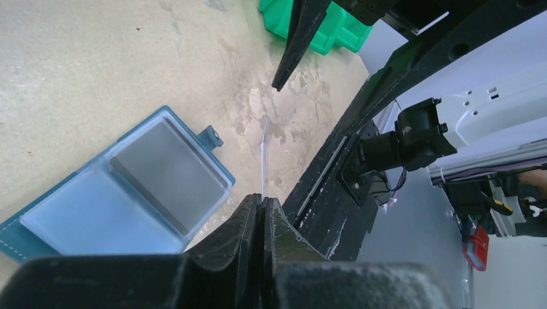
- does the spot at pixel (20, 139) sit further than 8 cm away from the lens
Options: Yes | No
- Yes
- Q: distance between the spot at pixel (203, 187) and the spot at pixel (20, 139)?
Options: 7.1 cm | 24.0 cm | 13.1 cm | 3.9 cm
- 13.1 cm
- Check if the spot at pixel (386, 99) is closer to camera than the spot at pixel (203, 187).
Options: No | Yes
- Yes
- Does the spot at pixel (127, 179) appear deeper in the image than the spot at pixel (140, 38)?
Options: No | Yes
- No
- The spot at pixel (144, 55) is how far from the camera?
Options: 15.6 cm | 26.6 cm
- 26.6 cm
